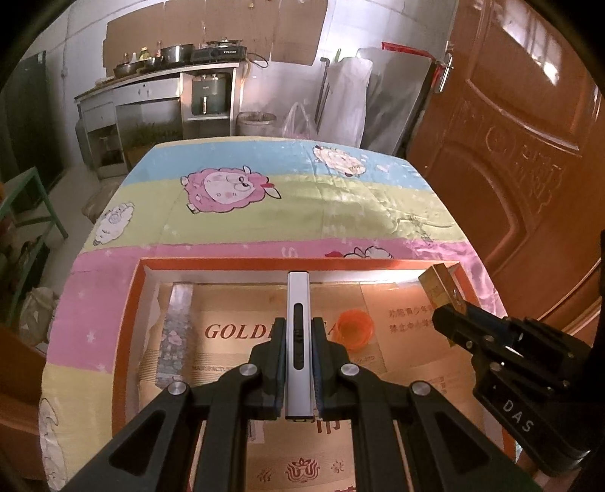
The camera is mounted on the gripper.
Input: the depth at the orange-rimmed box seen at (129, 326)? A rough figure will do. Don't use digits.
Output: Five inches
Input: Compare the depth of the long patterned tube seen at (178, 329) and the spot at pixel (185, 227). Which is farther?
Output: The spot at pixel (185, 227)
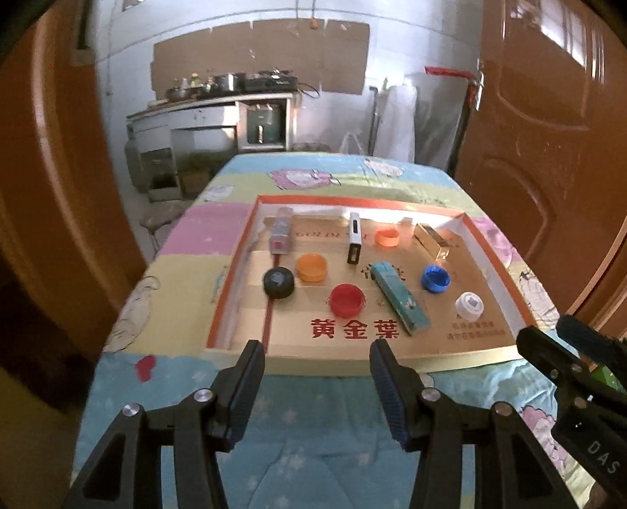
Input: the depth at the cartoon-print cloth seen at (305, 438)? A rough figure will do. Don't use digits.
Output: Five inches
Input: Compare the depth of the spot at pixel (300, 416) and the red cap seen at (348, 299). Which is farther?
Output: The red cap seen at (348, 299)
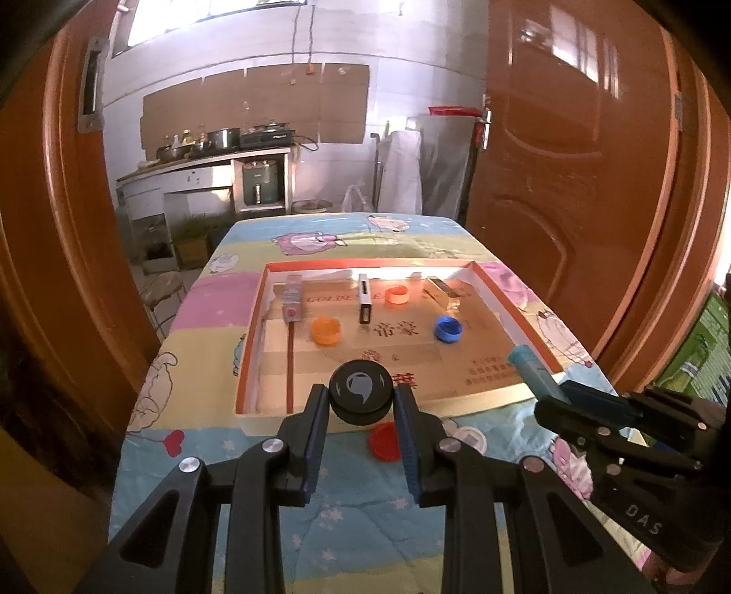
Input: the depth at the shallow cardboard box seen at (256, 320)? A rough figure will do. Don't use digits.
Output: Eleven inches
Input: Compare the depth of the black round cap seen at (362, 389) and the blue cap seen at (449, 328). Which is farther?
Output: The blue cap
